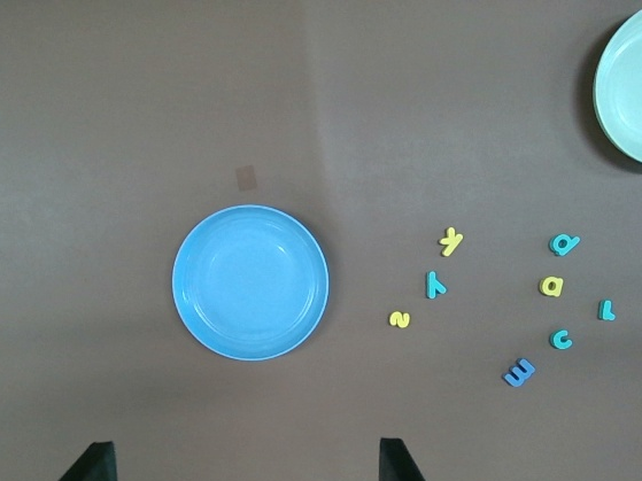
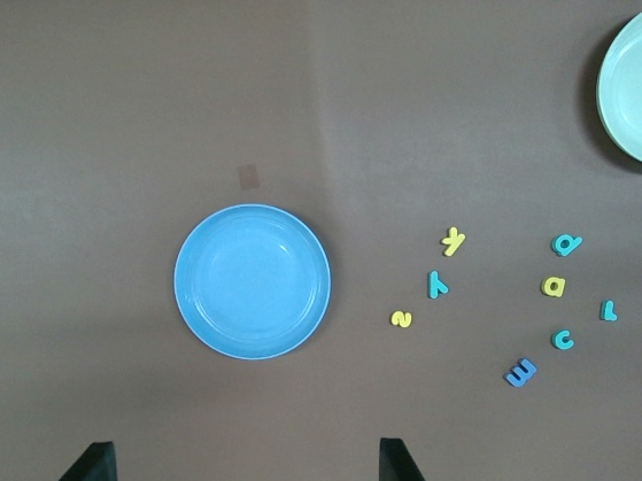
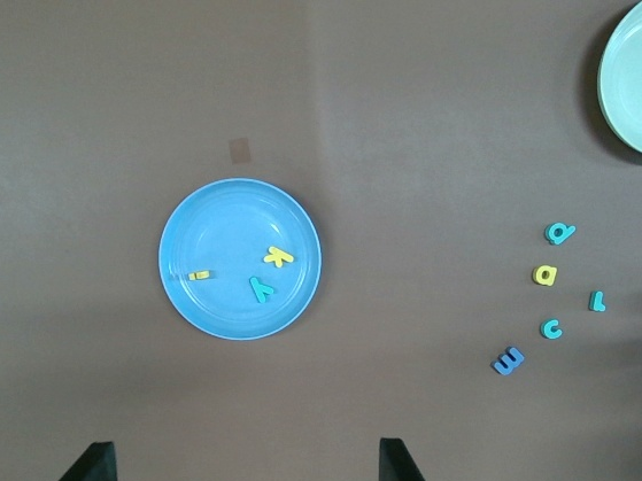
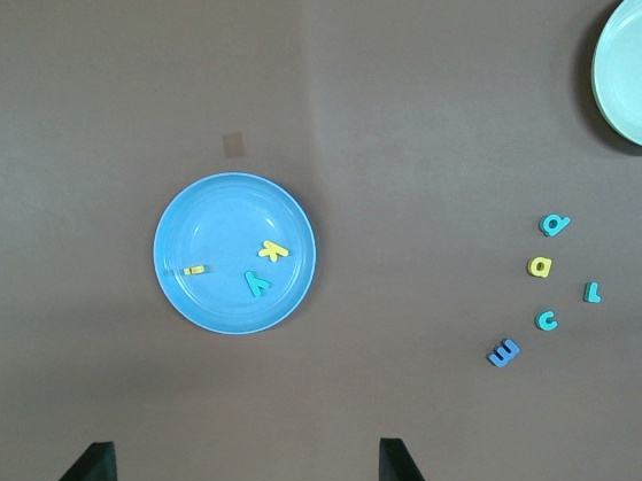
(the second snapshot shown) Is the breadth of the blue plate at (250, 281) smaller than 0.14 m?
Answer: no
